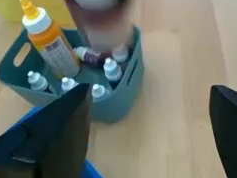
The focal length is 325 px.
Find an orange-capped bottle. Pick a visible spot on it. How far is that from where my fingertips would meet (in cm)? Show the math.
Where the fingertips would meet: at (150, 99), depth ≈ 11.0 cm
Orange-capped bottle: at (45, 39), depth ≈ 34.7 cm
Forward = object depth - fingertip depth = 34.7 - 11.0 = 23.7 cm
Right of the fingertips ≈ -9.0 cm
Down from the fingertips ≈ -2.2 cm
Total distance = sqrt(forward^2 + right^2 + down^2) = sqrt(23.7^2 + (-9.0)^2 + (-2.2)^2) = 25.4 cm
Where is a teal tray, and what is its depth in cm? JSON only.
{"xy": [122, 84], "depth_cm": 31.2}
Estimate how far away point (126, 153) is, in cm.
31.8
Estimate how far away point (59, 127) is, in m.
0.073
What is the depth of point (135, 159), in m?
0.311
